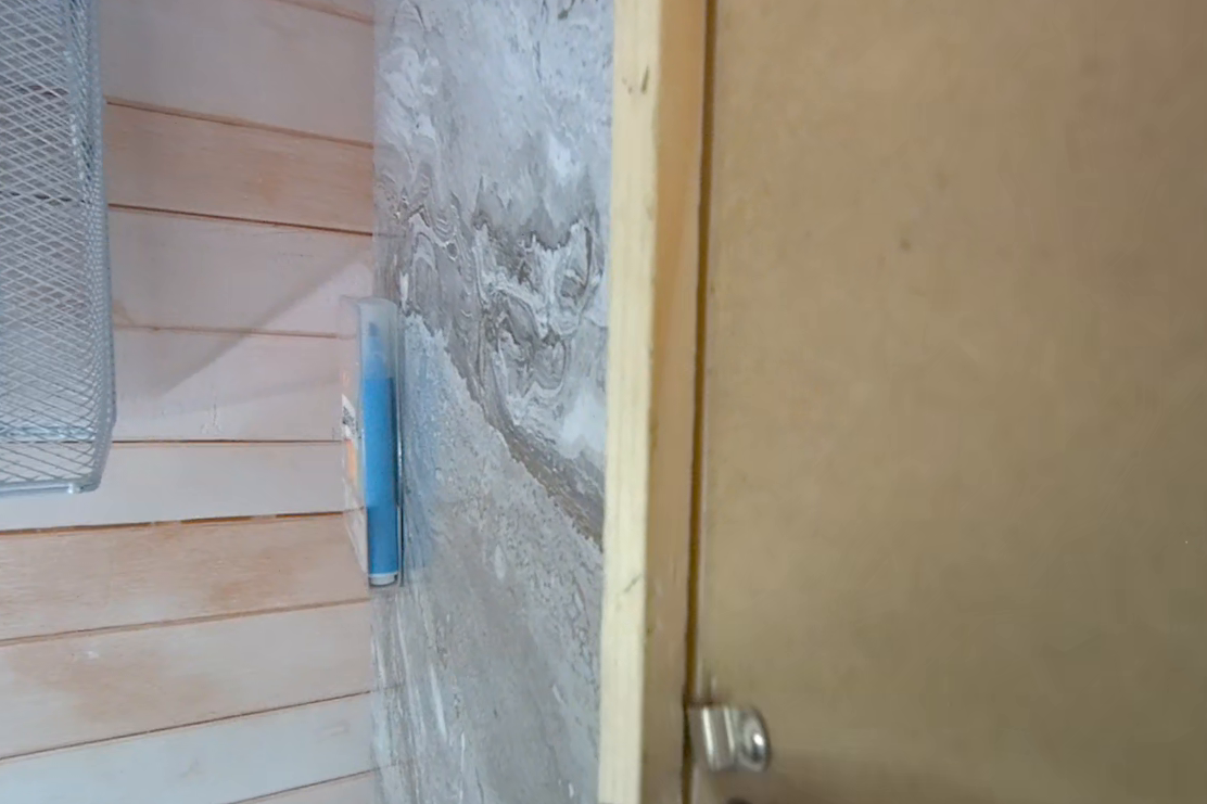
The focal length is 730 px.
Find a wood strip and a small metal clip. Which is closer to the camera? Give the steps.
Wood strip: pixel (200, 678), depth ~ 50.0 cm
Small metal clip: pixel (728, 732), depth ~ 10.3 cm
Depths: 10.3 < 50.0
Closer: small metal clip
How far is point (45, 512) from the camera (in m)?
0.443
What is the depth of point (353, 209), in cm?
48.8
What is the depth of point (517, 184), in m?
0.206
